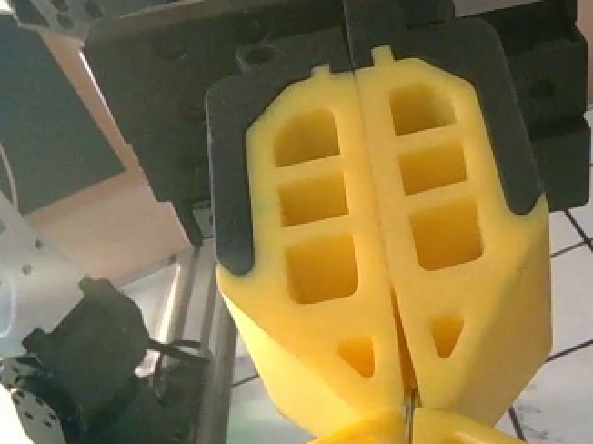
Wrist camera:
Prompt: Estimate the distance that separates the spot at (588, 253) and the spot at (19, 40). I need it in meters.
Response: 0.557 m

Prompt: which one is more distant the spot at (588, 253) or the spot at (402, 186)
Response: the spot at (588, 253)

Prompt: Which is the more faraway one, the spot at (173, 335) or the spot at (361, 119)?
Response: the spot at (173, 335)

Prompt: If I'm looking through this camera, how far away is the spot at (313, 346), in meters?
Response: 0.102 m

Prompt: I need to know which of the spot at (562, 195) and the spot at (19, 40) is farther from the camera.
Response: the spot at (19, 40)

